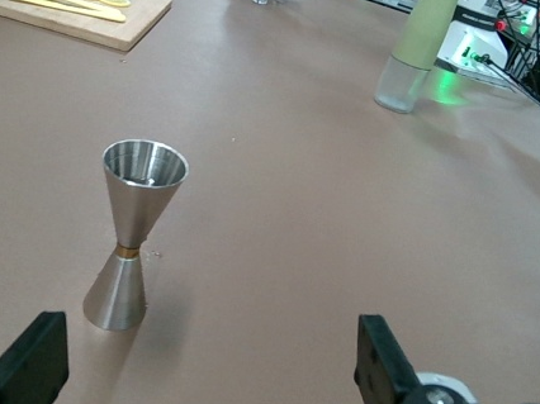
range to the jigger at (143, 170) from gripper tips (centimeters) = 14.1
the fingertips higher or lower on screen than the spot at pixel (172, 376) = higher
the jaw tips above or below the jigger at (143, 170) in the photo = below
